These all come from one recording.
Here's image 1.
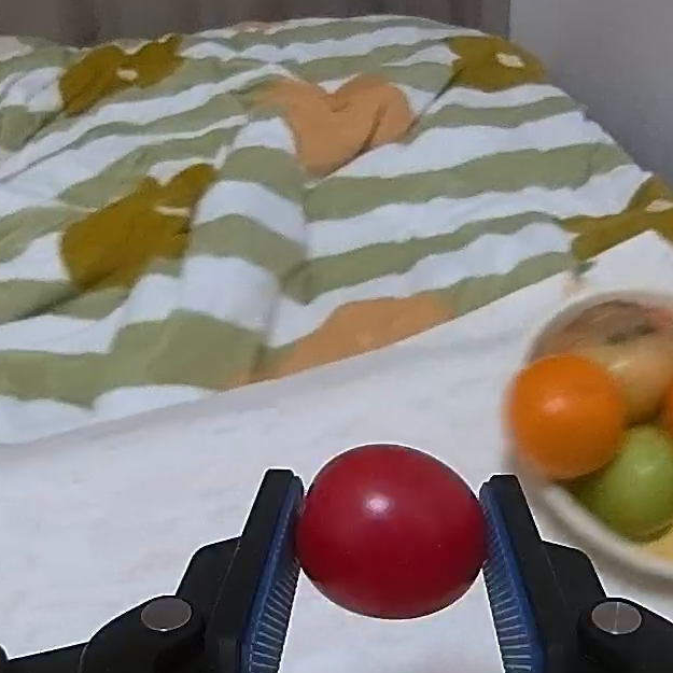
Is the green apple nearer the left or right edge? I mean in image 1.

Right

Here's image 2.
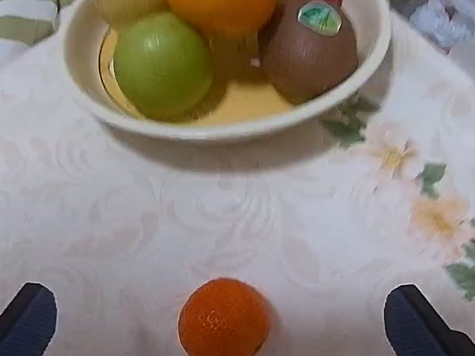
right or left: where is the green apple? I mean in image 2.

Left

